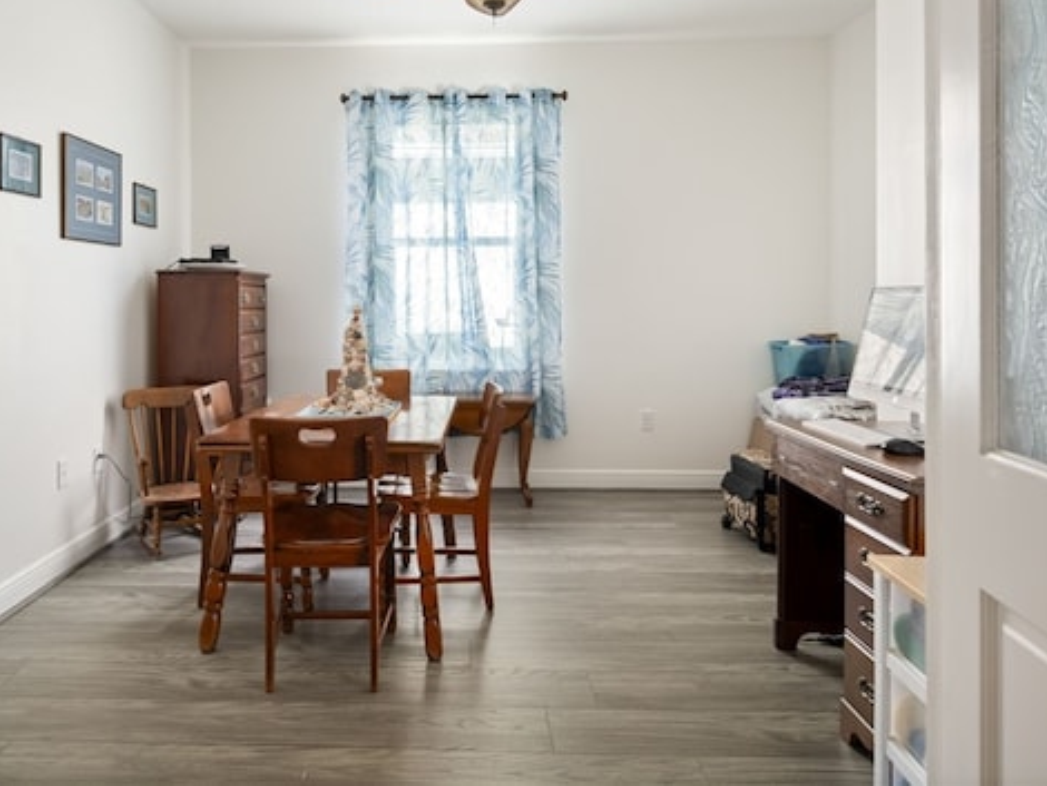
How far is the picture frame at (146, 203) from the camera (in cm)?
461.7
